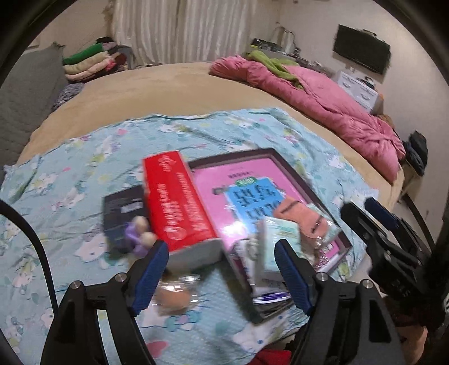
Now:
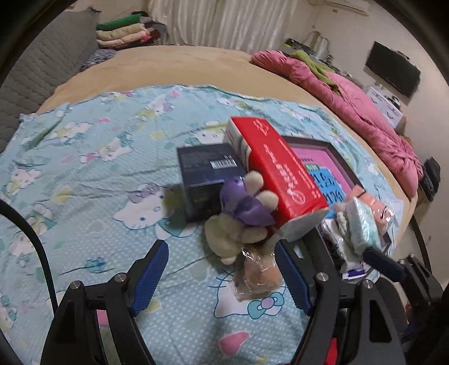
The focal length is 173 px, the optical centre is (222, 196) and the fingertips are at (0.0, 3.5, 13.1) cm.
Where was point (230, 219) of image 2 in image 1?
[133, 254]
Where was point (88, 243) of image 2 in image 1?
[60, 274]
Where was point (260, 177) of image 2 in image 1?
[141, 220]
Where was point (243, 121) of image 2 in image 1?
[150, 162]
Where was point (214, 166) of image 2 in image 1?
[124, 210]
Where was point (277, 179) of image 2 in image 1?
[159, 218]
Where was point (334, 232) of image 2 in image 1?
[246, 255]
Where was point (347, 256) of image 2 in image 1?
[255, 281]
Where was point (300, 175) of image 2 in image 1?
[185, 209]
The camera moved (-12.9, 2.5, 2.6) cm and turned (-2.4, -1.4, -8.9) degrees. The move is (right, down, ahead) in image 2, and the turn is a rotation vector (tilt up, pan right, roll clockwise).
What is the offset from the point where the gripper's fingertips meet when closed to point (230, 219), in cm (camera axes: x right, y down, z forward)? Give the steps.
Match in image 1: (133, 254)
Lens distortion: too large to triangulate
Estimated depth ≈ 17.2 cm
Right of the camera = (x - centre x) × depth / focal length = (230 - 222) × 17.2 / 173 = 0.8 cm
Down from the camera = (y - centre y) × depth / focal length = (219 - 196) × 17.2 / 173 = 2.3 cm
Offset = (right, down, depth) - fingertips = (0.8, 2.3, 17.2) - (0.0, 3.5, 13.1) = (0.8, -1.2, 4.1) cm
Between the fingers? no
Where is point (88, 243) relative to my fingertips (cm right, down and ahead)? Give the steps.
Match in image 1: (60, 274)
Lens distortion: too large to triangulate
Estimated depth ≈ 16.0 cm
Right of the camera ≈ -16.7 cm
Down from the camera ≈ 5.9 cm
Offset = (right, down, depth) - fingertips = (-16.7, 5.9, 16.0) - (0.0, 3.5, 13.1) = (-16.7, 2.4, 2.9) cm
Between the fingers? no
